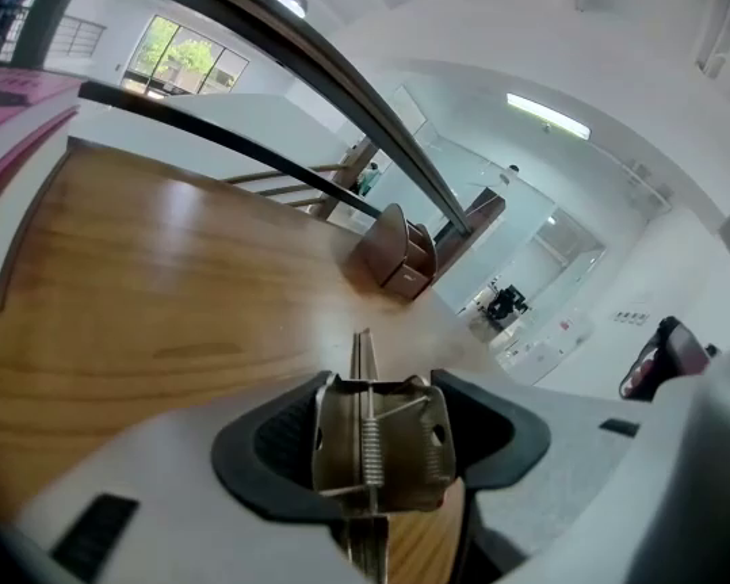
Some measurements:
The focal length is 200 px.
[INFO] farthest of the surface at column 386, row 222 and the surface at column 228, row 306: surface at column 386, row 222
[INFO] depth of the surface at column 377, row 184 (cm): 340.2
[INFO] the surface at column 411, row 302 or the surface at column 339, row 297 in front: surface at column 339, row 297
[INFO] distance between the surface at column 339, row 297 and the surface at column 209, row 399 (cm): 18.8
